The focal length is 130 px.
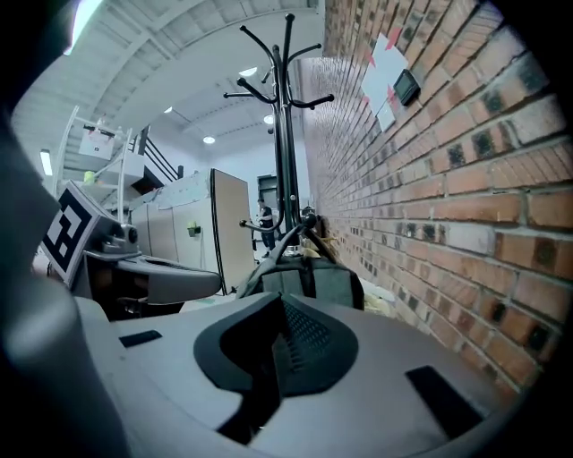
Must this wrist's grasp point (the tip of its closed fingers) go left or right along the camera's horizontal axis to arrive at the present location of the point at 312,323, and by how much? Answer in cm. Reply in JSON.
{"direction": "right", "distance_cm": 2.3}

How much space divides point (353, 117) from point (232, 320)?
0.980 m

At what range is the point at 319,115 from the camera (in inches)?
58.12

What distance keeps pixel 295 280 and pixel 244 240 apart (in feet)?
6.846

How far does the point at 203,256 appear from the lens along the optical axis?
164.2cm

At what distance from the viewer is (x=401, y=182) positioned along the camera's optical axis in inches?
14.48

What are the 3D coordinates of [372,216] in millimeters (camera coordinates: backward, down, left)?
(-621, -61, -432)

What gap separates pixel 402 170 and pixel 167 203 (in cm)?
264.0

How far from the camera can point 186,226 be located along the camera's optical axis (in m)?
1.658

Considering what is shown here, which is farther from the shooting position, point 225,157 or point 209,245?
point 225,157

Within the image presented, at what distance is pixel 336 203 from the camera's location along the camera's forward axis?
4.403 ft

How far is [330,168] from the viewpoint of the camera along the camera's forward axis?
4.548ft

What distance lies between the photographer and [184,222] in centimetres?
165.9

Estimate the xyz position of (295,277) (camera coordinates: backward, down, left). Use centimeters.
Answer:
(-20.5, 7.7, -1.3)

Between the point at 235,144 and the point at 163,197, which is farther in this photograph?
the point at 235,144

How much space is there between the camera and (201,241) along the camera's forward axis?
162.5cm

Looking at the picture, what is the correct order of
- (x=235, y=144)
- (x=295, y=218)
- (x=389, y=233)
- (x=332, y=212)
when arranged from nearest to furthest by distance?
1. (x=295, y=218)
2. (x=389, y=233)
3. (x=332, y=212)
4. (x=235, y=144)

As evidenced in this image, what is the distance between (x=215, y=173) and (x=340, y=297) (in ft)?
6.192

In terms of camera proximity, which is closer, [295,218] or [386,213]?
[295,218]

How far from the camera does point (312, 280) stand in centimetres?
21.7

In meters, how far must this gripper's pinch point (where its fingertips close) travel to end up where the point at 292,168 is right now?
0.265

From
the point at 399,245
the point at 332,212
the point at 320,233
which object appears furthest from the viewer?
the point at 320,233

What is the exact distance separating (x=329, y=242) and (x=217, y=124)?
5.891m

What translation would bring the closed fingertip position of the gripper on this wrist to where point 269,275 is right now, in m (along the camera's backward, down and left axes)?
(-0.088, 0.016, 0.020)

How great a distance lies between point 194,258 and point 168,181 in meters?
3.113

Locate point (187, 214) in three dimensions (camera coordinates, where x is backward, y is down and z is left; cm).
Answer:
(-163.6, -20.4, 138.1)

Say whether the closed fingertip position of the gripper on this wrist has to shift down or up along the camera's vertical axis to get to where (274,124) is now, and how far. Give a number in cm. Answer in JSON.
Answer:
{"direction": "up", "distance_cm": 32.0}
